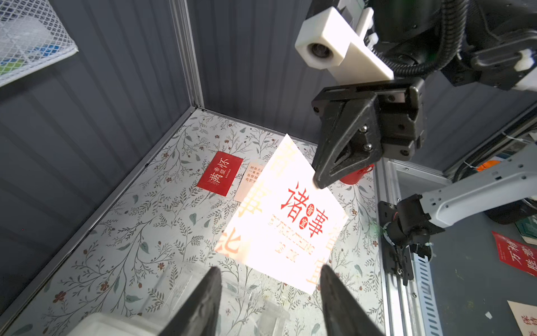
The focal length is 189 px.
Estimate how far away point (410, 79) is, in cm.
15.0
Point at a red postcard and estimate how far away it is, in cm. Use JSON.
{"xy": [220, 173], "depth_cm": 58.9}
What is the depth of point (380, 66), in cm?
15.3
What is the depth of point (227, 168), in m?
0.604
